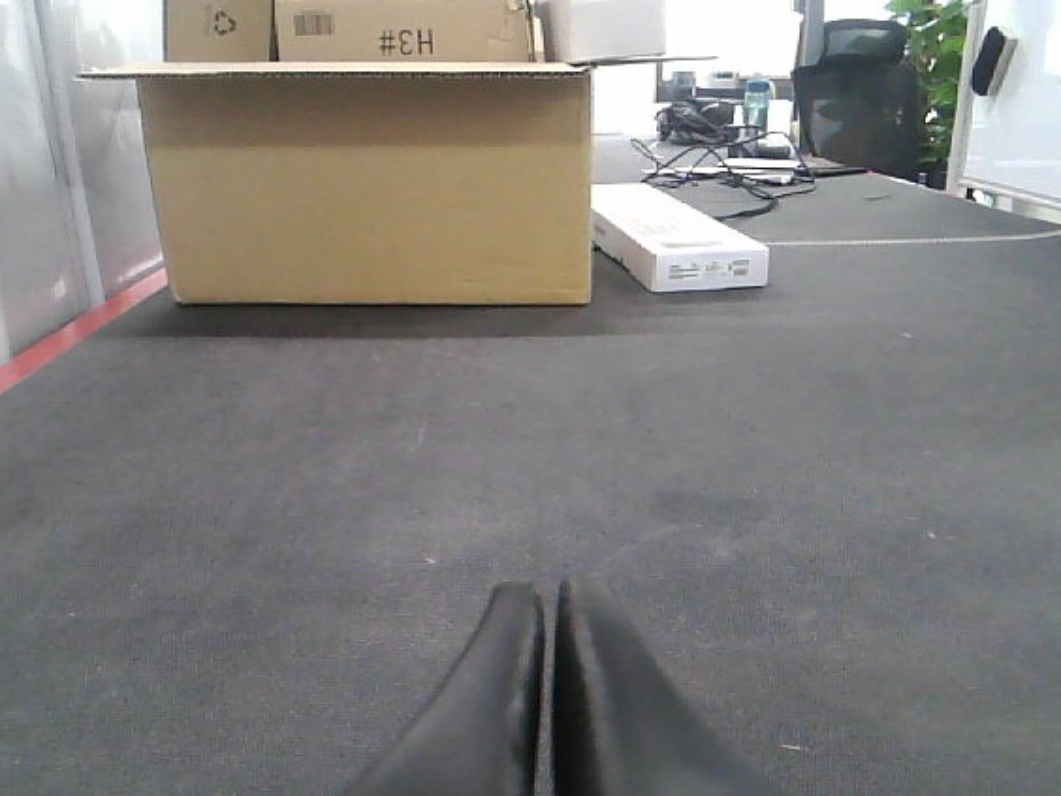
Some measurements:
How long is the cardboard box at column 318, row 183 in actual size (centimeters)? 44.0
